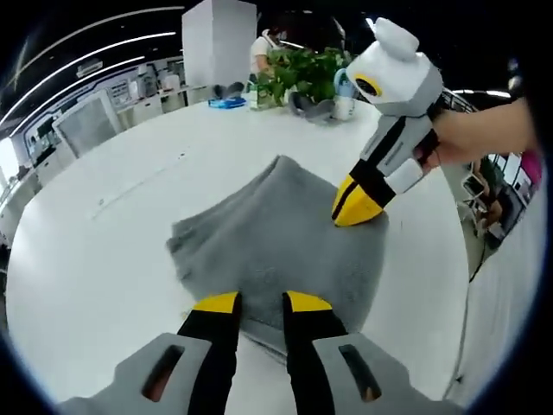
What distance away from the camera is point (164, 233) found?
19.8cm

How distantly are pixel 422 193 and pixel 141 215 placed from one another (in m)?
0.506

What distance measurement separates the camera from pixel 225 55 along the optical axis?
7.437 feet

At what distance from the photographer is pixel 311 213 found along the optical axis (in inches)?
7.22

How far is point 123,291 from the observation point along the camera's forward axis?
13.4 cm

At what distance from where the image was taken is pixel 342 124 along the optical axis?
561mm

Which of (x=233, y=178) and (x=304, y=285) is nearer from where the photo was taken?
(x=304, y=285)

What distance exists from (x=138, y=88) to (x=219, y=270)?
362.1 centimetres

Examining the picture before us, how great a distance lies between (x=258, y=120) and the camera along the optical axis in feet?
1.734

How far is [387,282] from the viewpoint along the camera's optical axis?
154mm

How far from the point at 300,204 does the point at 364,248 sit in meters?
0.080

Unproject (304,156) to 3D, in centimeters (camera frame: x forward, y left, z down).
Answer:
(34.5, -6.9, -10.4)

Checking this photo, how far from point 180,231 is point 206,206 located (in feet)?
0.279

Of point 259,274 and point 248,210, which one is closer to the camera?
point 259,274

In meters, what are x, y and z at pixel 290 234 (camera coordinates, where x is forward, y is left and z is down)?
(0.163, -0.019, 0.022)

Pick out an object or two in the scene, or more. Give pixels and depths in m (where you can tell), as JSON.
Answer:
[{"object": "round white table", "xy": [95, 259]}, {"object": "bottle", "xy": [346, 91], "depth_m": 0.515}, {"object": "grey towel", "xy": [268, 238], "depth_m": 0.158}]

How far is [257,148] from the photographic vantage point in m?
0.367
